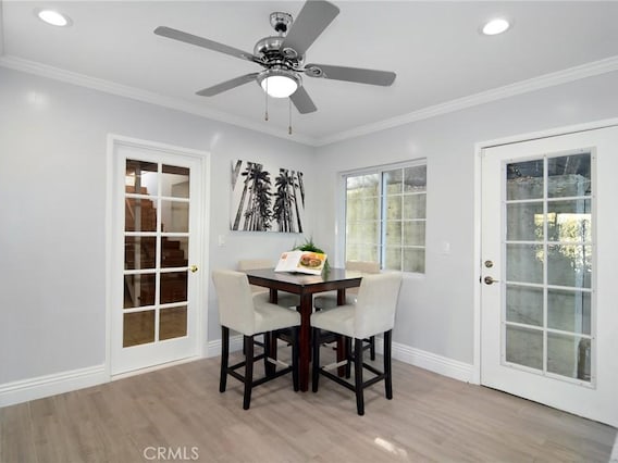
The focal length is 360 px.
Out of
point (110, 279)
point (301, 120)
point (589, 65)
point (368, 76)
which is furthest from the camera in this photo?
point (301, 120)

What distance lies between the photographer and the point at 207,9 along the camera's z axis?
76.3 inches

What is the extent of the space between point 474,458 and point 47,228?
10.7 feet

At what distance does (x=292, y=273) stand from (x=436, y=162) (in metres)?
1.71

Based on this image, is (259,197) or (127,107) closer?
(127,107)

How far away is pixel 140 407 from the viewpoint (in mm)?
2539

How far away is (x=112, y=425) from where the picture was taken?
90.0 inches

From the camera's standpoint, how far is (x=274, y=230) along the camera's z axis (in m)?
4.13

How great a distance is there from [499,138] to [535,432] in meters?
2.16

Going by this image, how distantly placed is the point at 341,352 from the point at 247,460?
1308 millimetres

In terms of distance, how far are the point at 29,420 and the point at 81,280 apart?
975 millimetres

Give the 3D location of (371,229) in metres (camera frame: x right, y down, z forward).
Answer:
(0.72, -0.02, 4.11)

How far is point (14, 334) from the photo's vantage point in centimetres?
251

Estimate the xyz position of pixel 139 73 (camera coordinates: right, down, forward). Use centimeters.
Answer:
(-131, -122, 273)

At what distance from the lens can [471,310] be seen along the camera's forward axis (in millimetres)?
3088

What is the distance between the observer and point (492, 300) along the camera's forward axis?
9.78 ft

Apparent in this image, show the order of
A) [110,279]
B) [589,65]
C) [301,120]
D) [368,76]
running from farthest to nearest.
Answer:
[301,120], [110,279], [589,65], [368,76]

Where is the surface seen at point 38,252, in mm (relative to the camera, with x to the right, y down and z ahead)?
(-1999, 158, 2600)

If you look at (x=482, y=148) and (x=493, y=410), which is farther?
(x=482, y=148)

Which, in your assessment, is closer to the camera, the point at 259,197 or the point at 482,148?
the point at 482,148

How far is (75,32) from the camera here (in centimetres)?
217

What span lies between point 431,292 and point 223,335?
1946 mm

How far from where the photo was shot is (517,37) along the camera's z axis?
2.18m
